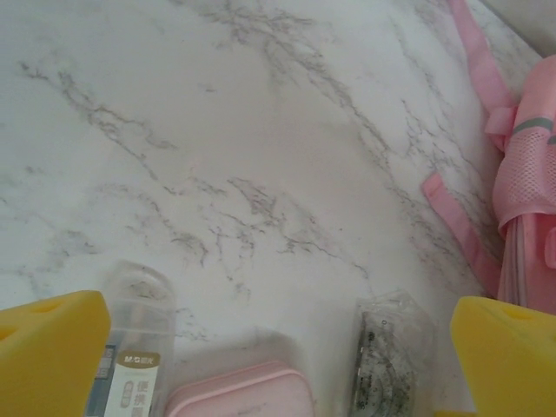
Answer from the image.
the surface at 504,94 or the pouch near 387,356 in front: pouch near 387,356
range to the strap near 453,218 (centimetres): 31.4
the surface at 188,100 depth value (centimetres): 23.3
